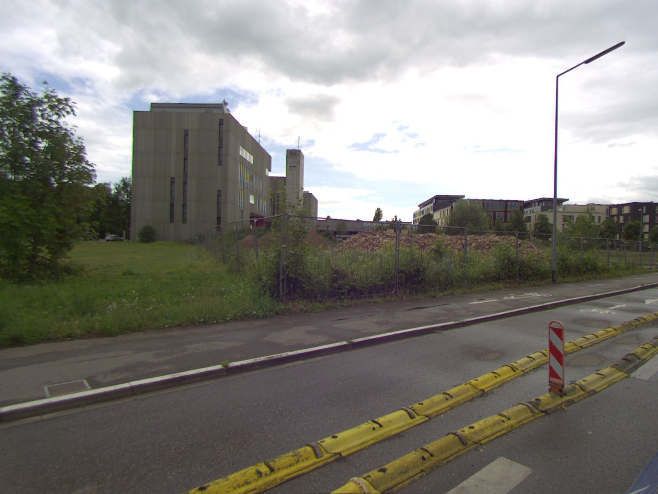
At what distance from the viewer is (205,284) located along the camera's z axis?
463 inches

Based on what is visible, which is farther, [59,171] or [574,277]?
[574,277]

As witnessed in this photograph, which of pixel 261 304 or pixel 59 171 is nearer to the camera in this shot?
pixel 261 304

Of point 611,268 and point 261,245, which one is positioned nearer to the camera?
point 261,245

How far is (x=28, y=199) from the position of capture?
11163mm

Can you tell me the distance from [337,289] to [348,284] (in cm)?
33

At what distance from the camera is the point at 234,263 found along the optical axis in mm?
15539

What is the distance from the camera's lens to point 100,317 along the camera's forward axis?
6728 millimetres

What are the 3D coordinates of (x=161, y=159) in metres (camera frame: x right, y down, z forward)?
(-30.57, -15.41, 76.23)

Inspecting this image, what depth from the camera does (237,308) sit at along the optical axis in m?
7.75

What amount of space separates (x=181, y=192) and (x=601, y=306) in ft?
245

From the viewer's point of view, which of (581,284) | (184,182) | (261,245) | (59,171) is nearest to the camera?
(261,245)

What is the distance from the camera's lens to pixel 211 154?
75.8m

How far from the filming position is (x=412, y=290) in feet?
37.7

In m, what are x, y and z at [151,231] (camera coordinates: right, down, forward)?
(-30.72, -2.54, 72.59)

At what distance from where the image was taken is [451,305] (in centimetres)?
971

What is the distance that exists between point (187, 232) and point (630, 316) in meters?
74.6

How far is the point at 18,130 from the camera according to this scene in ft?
38.1

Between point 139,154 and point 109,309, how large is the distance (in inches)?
3089

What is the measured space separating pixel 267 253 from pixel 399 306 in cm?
343

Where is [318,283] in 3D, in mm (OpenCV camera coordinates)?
(-239, 821, 9665)

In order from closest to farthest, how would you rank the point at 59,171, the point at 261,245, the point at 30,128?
the point at 261,245 → the point at 30,128 → the point at 59,171

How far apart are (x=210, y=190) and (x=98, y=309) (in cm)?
7151
